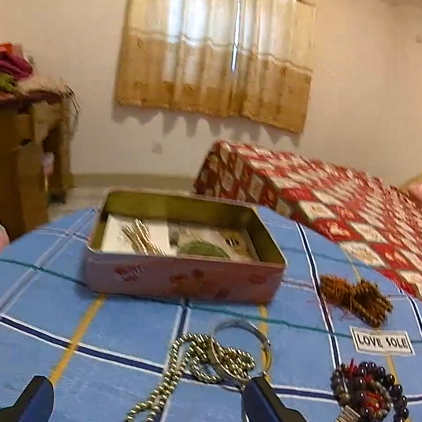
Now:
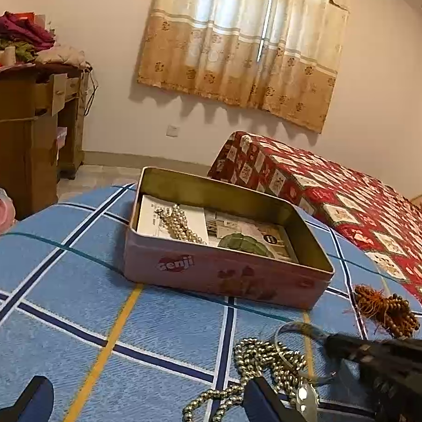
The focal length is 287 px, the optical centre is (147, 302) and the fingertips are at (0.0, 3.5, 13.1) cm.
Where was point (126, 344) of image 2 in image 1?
[87, 345]
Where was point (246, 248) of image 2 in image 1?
[204, 253]
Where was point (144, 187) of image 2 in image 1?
[109, 208]
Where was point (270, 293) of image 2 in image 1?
[224, 291]
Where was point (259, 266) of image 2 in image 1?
[208, 268]
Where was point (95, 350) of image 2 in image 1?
[61, 351]
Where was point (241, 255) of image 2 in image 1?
[189, 261]
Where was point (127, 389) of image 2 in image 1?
[86, 381]
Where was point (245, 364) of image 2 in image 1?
[189, 356]
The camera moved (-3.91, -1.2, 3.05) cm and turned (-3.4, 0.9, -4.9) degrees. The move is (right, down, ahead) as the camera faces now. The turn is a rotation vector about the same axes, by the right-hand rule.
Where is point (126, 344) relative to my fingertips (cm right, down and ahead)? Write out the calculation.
Same point in image 1: (87, 345)
Lens distortion: small
Corrected for the turn = (87, 345) rotated by (3.4, -0.9, 4.9) degrees = (80, 322)
Shift in x = 80 − 126 = -46 px
Pixels from centre = 80 − 147 = -67 px
Depth = (focal length × move right − pixels from centre × move ahead) / shift = (287 × (-3.91) − (-67) × 3.05) / (-46) = (-1122.17 − (-204.35)) / (-46) = -917.82 / (-46) = 20.0 cm
Right of the camera = (x − centre x) × depth / focal length = (126 − 147) × 20.0 / 287 = -1.5 cm
Down from the camera = (y − centre y) × depth / focal length = (344 − 302) × 20.0 / 287 = 2.9 cm
Offset = (right, down, depth) − fingertips = (-1.5, 2.9, 20.0) − (0.0, 3.5, 13.1) = (-1.5, -0.6, 6.9) cm
Is that point where the fingertips would close? no
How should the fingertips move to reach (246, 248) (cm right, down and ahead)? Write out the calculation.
Same point in image 1: (204, 253)
Lens distortion: too large to triangulate
Depth by eye ≈ 29.8 cm
Right of the camera ≈ 10.9 cm
Down from the camera ≈ -6.0 cm
Offset = (right, down, depth) − fingertips = (10.9, -6.0, 29.8) − (0.0, 3.5, 13.1) = (10.9, -9.5, 16.7) cm
Is that point where the fingertips would close? no
